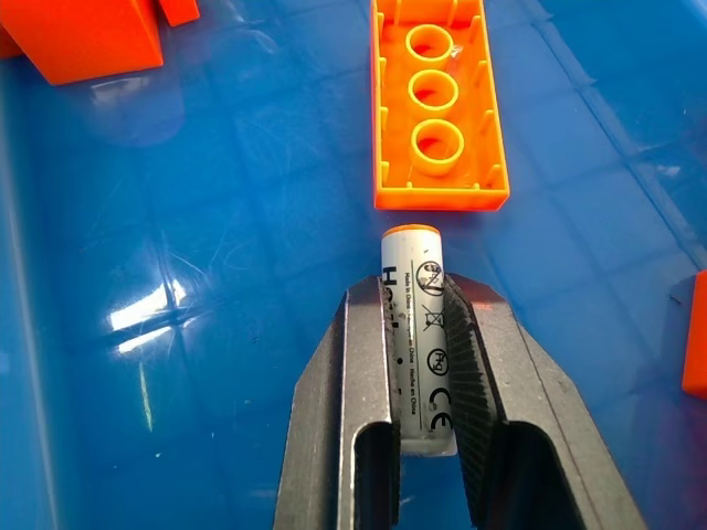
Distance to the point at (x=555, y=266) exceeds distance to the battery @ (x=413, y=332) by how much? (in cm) 2.5
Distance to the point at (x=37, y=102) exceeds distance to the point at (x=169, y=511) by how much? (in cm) 3.3
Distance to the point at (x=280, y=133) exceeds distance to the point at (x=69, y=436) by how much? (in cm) 3.3
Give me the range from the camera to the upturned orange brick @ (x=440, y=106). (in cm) 11.4
